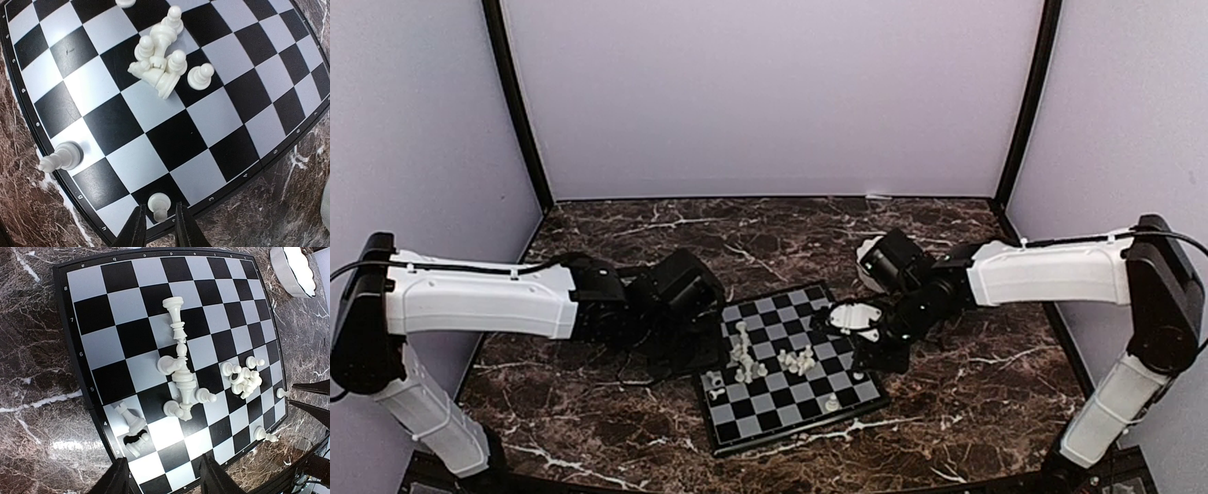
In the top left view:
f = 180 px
what depth is the upright pawn at column 158, row 204 at
A: 10.8 cm B: 15.9 cm
A
What's the depth of pixel column 94, row 38 in this frame?
A: 2.7 cm B: 11.1 cm C: 5.5 cm
B
How far from the camera would you say pixel column 67, row 185 is?
A: 5.9 cm B: 11.5 cm C: 3.0 cm
B
Estimate the camera's range to pixel column 187, row 181.
A: 11.9 cm B: 3.8 cm C: 2.2 cm D: 6.7 cm
A
Can you tell how far pixel column 143, row 195 is from the camera?
A: 22.7 cm B: 43.8 cm C: 11.7 cm
C
Estimate the real-world distance between the upright pawn at column 158, row 204 and pixel column 187, row 181.
A: 1.2 cm B: 2.6 cm
B
Is distance camera to pixel column 61, row 148 smaller than 20 cm?
A: No B: Yes
B
